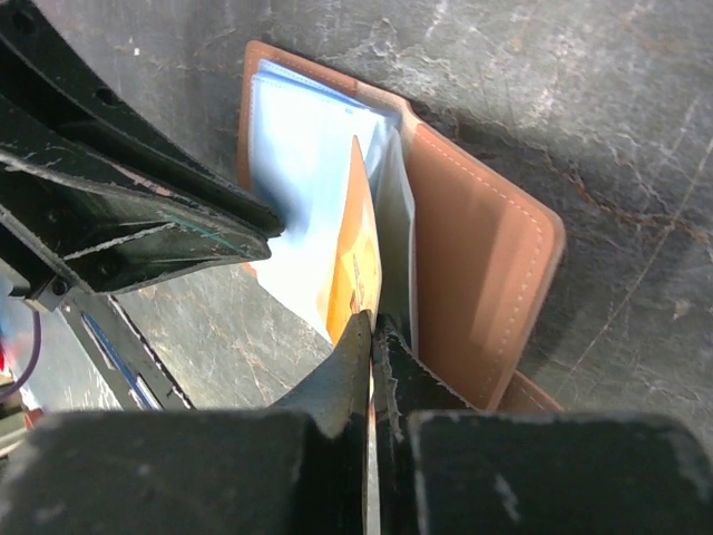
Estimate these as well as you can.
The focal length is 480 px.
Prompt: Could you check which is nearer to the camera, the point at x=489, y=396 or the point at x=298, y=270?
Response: The point at x=489, y=396, by the look of it.

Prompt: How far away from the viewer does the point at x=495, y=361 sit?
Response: 14.3 cm, roughly.

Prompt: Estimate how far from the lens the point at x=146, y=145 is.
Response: 18.4 cm or so.

